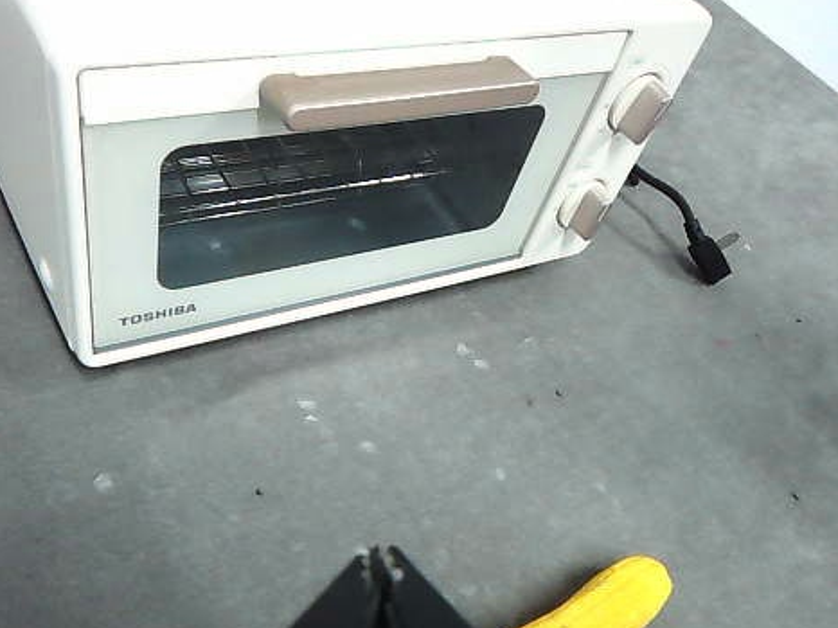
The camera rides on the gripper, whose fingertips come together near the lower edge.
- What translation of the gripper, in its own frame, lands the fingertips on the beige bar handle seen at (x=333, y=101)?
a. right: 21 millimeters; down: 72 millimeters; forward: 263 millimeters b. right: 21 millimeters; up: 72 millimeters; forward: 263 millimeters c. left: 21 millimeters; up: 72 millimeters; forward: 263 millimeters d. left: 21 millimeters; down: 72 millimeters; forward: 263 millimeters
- c
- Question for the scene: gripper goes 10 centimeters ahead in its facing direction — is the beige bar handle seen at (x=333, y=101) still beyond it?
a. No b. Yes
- b
